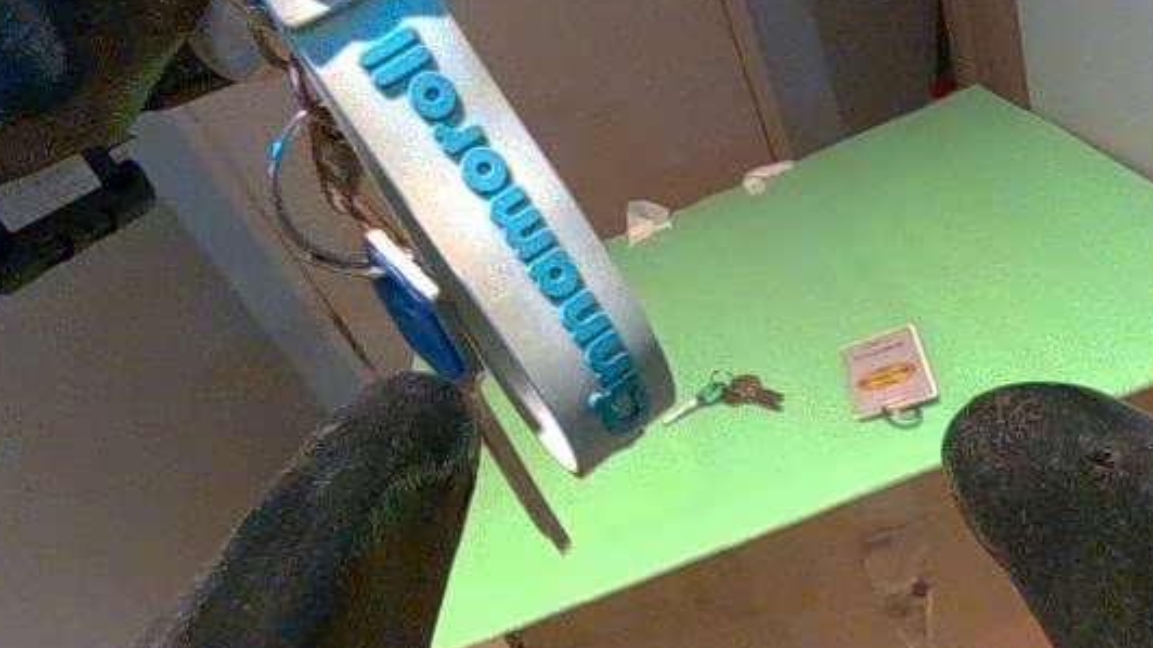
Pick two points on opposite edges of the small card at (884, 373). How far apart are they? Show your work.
Actual span ~ 5.2 cm
Edge pixels: (848, 386), (926, 360)
Span in the image = sqrt((926 - 848)**2 + (386 - 360)**2) = 82 px
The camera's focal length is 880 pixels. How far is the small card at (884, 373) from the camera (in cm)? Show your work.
Depth = focal length * actual span / span in the image = 880 * 5.2 / 82 = 55.8 cm
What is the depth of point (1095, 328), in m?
0.534
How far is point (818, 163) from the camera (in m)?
0.894
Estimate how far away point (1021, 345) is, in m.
0.545
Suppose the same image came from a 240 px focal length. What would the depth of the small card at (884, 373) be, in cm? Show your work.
Depth = focal length * actual span / span in the image = 240 * 5.2 / 82 = 15.2 cm
